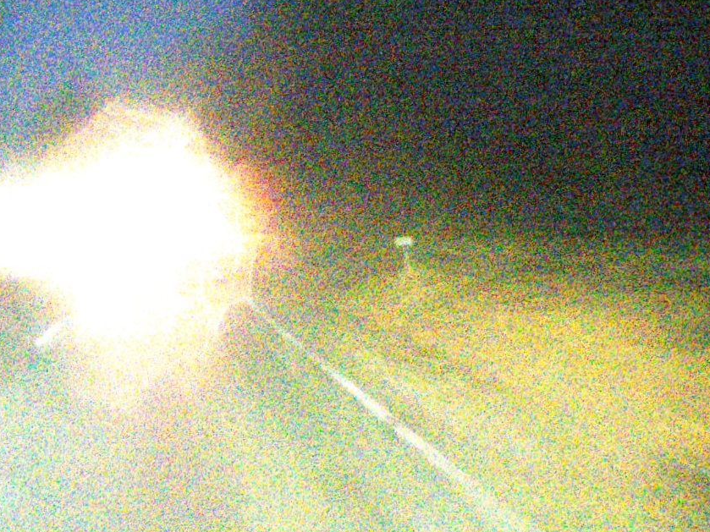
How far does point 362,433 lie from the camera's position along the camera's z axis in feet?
35.4

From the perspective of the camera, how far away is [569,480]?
317 inches

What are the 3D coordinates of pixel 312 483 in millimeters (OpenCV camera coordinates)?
(-267, 1295, 8605)

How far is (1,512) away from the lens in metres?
7.43

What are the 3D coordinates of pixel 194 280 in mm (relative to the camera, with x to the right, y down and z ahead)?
(-4048, 345, 34283)

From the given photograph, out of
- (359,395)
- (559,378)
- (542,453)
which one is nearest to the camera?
(542,453)

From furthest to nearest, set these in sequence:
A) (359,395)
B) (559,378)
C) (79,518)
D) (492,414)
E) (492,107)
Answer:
(492,107), (359,395), (559,378), (492,414), (79,518)

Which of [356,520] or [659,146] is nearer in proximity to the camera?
[356,520]

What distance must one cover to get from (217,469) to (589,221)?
65.3 feet

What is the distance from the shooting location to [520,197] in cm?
3048

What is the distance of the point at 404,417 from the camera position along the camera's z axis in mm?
11568

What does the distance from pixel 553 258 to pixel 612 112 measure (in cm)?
304

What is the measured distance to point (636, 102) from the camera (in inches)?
824

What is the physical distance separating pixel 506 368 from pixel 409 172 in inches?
976

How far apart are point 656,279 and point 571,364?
467cm

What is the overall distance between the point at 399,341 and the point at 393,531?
1048 cm

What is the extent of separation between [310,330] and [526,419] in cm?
956

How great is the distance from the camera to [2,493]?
800cm

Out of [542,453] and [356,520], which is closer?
[356,520]

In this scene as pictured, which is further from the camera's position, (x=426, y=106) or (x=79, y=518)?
(x=426, y=106)

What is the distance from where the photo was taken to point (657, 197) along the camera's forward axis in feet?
69.8

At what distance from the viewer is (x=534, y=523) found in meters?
7.58

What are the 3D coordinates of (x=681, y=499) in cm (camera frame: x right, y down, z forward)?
(170, 116, 745)
